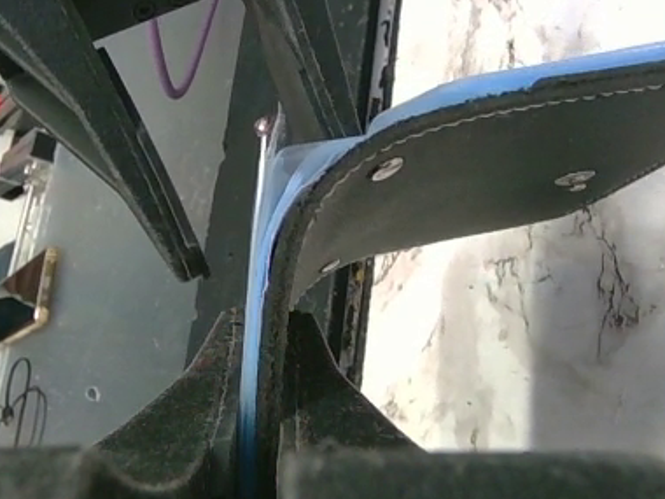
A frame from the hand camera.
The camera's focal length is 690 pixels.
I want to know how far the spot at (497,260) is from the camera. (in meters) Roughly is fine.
0.25 m
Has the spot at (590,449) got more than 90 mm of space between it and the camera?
yes
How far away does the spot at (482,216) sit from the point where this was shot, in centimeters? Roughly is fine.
16 cm
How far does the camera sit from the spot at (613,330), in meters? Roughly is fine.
0.21 m
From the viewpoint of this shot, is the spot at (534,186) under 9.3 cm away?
no
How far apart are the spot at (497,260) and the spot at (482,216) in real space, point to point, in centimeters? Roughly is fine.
10 cm
